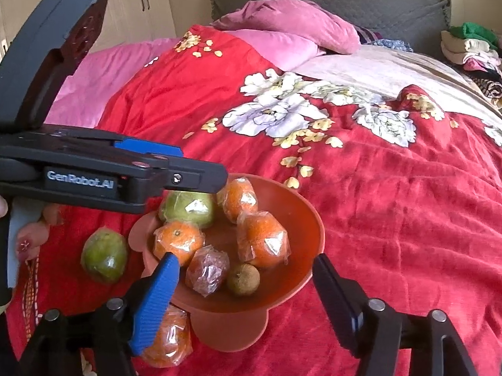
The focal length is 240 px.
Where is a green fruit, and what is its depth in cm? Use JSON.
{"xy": [104, 252], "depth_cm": 17.3}
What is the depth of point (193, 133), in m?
0.326
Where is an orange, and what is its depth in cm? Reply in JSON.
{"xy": [181, 238], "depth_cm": 17.1}
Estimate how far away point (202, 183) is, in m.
0.136
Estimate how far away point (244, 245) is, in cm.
15.7
